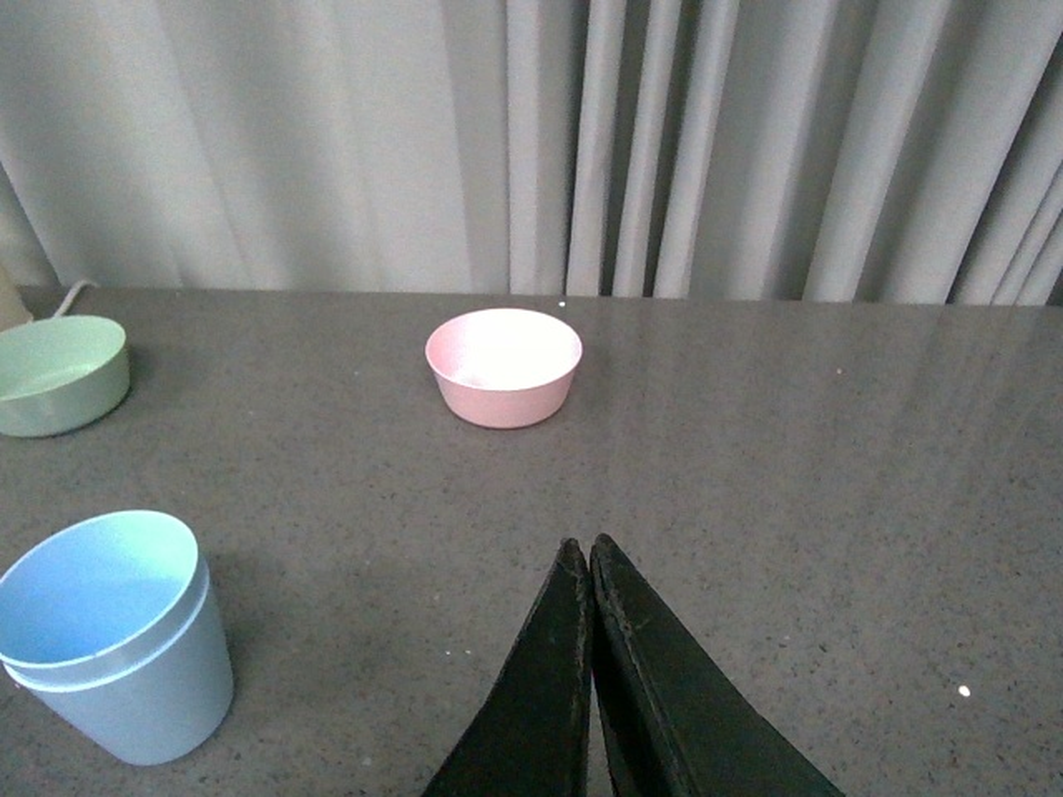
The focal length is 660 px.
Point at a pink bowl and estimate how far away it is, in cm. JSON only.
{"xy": [504, 364], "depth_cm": 56.4}
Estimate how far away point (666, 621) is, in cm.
7.9
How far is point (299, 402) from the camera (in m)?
0.53
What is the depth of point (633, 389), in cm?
54.7
